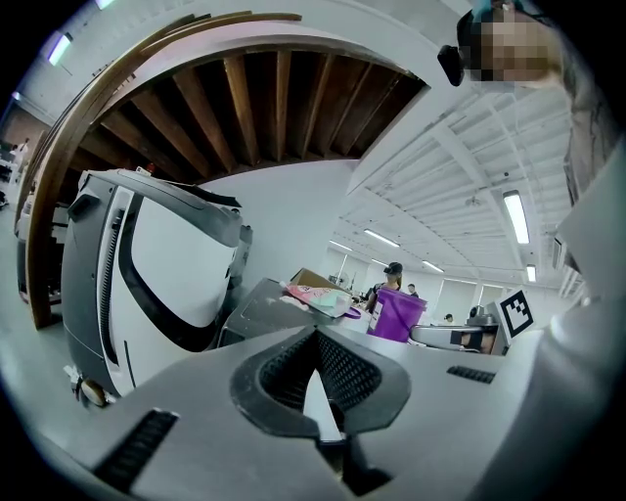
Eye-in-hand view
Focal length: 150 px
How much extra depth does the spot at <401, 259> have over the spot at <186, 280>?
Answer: approx. 14.4 ft
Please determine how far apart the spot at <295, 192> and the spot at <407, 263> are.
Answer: approx. 16.4 ft
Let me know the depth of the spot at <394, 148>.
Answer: approx. 3.9 ft
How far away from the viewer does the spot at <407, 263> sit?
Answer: approx. 15.8 ft
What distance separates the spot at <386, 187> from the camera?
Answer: approx. 7.0 ft
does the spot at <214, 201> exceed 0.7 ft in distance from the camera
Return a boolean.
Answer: true
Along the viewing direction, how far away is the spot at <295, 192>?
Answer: approx. 5.1 ft
